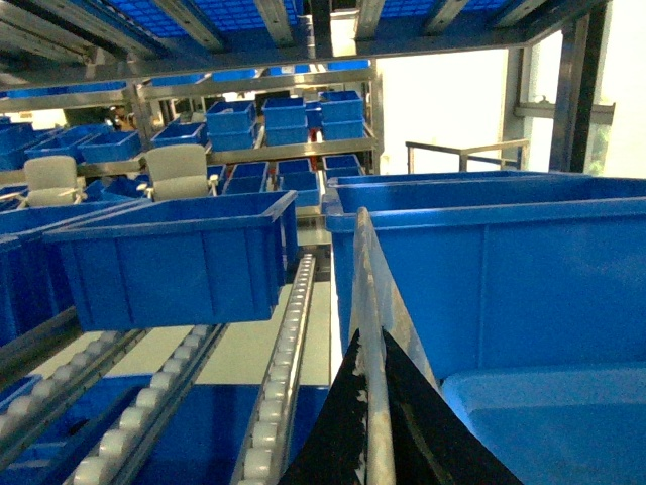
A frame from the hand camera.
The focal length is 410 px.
From where this photo was taken, how far away is pixel (11, 244)? Answer in mm. Reply in plain English. -> It's roughly 592 millimetres from the lens.
How far is pixel (86, 224) from pixel (149, 204)? Answer in mm. Reply in plain English. -> Roughly 260 millimetres.
For the log: distance between pixel (11, 244) and pixel (87, 256)? Answer in mm. Reply in plain English. -> It comes to 102 millimetres.
Need to know the nearer one: pixel (149, 204) or pixel (9, 251). Reply in plain English. -> It looks like pixel (9, 251) is nearer.
Which is closer to where the photo was taken from, pixel (554, 131) or pixel (86, 224)? Reply in plain English. -> Pixel (86, 224), it seems.
Does the camera see pixel (607, 394) at a greater distance than pixel (87, 256)? (yes/no) -> No
Estimate the real-world distance between pixel (607, 394) and pixel (554, 131). Answer in mm. Reply in plain English. -> I get 657 millimetres.
